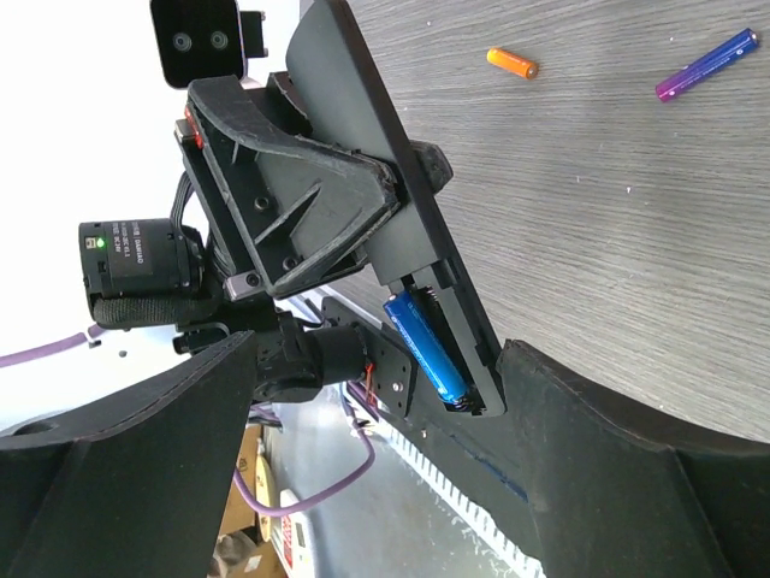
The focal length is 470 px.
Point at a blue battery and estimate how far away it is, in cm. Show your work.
Location: (402, 310)
Opposite edges: (393, 295), (462, 404)
Span in pixels = √((462 - 393)² + (404 - 295)²) = 129 px
Physical span ≈ 4.5 cm
Distance from the camera = focal length × physical span / span in pixels = 470 × 4.5 / 129 = 16.4 cm
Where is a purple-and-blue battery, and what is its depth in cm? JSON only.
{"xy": [744, 42], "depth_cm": 20.9}
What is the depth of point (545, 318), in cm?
32.6
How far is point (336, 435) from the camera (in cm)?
63.1
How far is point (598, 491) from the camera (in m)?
0.081
